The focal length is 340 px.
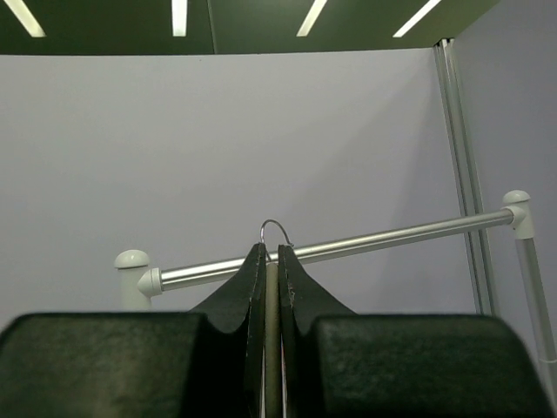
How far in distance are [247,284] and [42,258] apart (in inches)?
21.52

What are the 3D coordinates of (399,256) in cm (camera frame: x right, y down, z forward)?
(23.7, 8.7, 66.9)

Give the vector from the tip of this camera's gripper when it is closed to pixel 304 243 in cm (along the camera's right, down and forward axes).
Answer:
(4.7, 3.8, 47.8)

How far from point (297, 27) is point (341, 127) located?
5.497 ft

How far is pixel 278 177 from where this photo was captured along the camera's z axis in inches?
24.57

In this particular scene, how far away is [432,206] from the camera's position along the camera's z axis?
69.9 cm

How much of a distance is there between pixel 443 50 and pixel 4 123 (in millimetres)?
812

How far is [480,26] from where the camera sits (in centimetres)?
63.5

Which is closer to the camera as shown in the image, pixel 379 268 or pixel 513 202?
pixel 513 202

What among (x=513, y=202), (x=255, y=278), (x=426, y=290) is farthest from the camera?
(x=426, y=290)

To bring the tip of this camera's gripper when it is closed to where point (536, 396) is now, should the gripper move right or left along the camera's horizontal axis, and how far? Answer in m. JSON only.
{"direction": "right", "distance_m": 0.025}

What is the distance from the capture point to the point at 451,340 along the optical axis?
0.108ft

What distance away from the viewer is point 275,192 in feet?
2.034

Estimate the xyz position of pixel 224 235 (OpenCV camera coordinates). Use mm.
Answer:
(-95, 41, 592)

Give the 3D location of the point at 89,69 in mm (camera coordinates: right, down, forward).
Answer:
(-315, -236, 554)

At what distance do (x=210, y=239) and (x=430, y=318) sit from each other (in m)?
0.568

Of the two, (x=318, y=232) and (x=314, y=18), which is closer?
(x=318, y=232)

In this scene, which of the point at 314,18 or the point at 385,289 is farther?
the point at 314,18

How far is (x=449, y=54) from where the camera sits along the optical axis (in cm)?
70.0

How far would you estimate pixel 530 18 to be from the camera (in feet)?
1.799

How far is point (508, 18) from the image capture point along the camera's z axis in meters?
0.581

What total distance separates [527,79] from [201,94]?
1.829ft

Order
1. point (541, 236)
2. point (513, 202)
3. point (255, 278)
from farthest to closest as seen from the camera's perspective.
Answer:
point (541, 236) > point (513, 202) > point (255, 278)

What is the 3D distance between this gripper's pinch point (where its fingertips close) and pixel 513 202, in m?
0.425

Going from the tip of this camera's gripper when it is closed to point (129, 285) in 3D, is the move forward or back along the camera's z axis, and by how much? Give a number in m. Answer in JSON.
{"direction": "forward", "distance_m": 0.151}

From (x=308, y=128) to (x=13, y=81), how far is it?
1.599ft

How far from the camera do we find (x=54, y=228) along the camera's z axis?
0.522 meters
